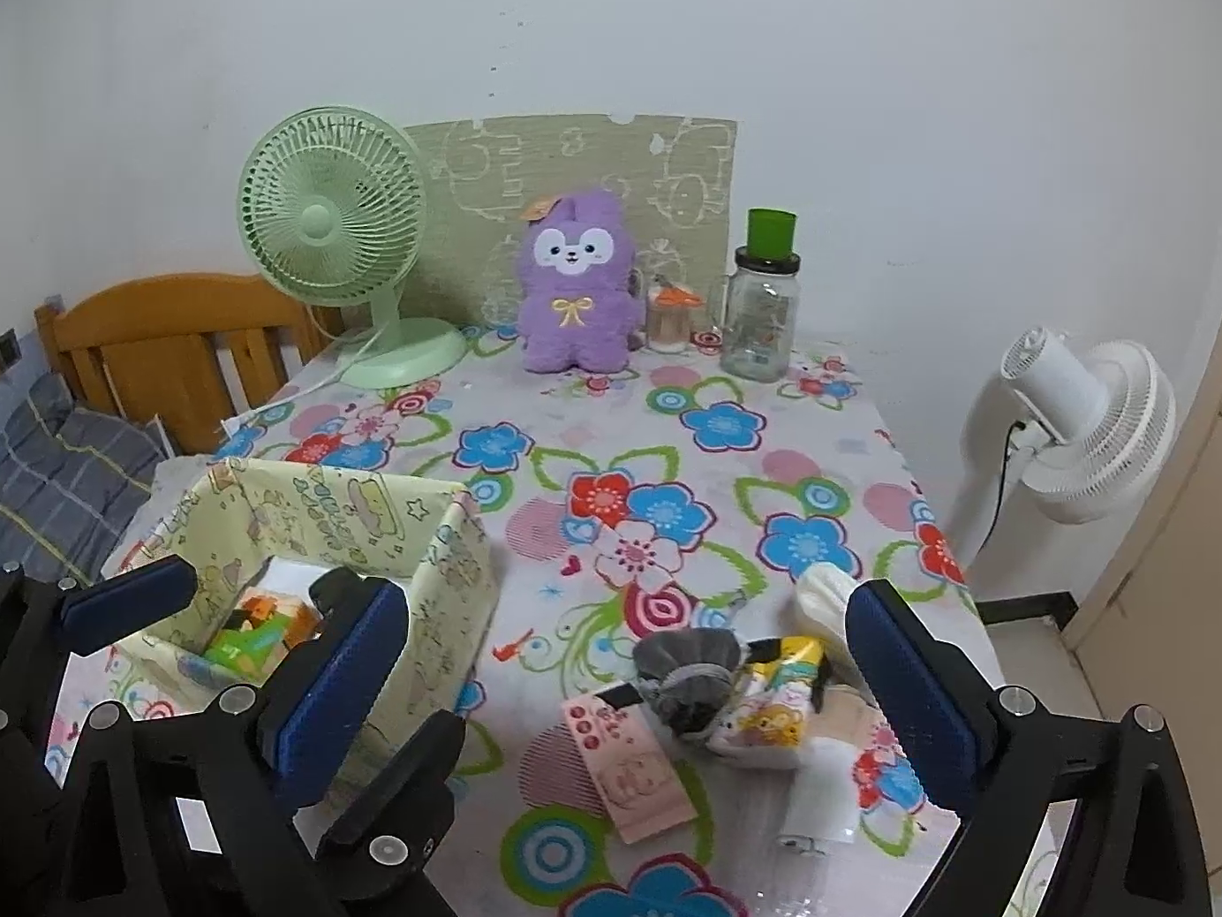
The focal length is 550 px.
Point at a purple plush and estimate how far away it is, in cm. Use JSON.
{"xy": [577, 313], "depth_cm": 58.8}
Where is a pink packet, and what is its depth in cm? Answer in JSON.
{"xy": [641, 791], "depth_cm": 23.0}
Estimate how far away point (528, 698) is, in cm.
28.5
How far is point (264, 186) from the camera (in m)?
0.42
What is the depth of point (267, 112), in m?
0.56
